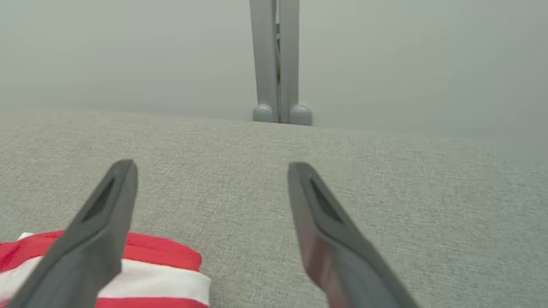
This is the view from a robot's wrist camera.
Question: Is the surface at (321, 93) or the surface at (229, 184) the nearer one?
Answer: surface at (229, 184)

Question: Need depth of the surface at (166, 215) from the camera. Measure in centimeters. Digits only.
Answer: 29

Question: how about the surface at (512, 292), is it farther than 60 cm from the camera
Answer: Nope

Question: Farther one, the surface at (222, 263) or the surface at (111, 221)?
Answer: surface at (222, 263)

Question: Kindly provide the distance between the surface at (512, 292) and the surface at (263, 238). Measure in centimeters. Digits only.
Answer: 14

